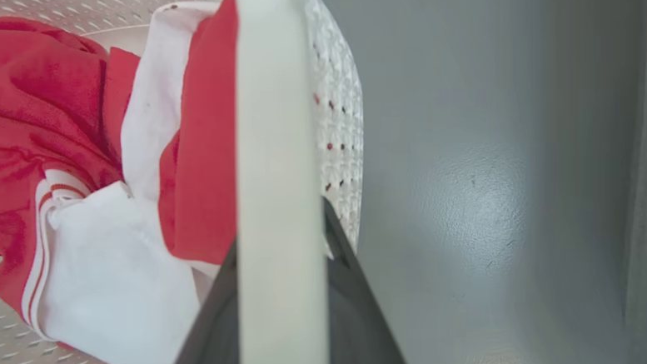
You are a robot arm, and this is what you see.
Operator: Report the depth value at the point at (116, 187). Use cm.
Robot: I'd say 15.2 cm.
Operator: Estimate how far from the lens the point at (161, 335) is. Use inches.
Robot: The depth is 6.3 in.
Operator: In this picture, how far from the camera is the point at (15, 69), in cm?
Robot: Somewhere near 16.3 cm.
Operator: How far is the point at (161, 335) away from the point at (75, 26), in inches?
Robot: 6.8 in or so.
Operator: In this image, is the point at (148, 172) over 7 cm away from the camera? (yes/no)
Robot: yes
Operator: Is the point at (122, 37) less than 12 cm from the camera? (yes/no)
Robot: no
